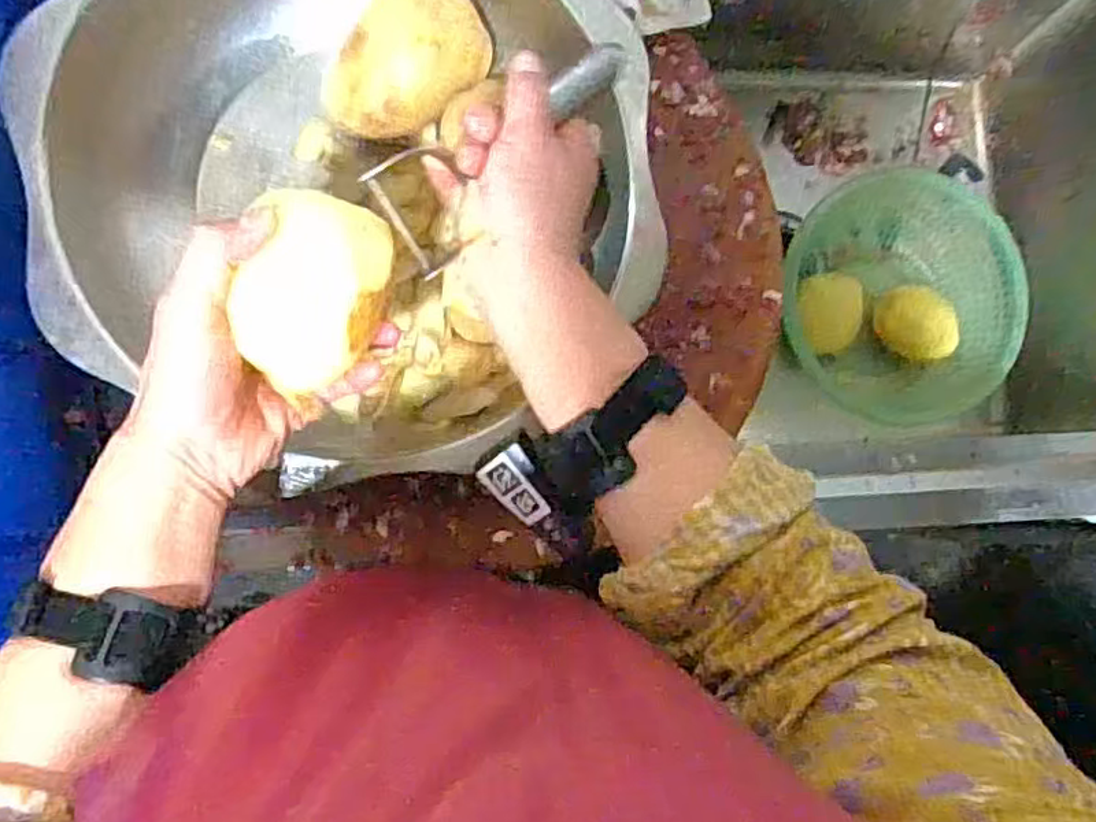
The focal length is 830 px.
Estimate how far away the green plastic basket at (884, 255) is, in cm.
88.8
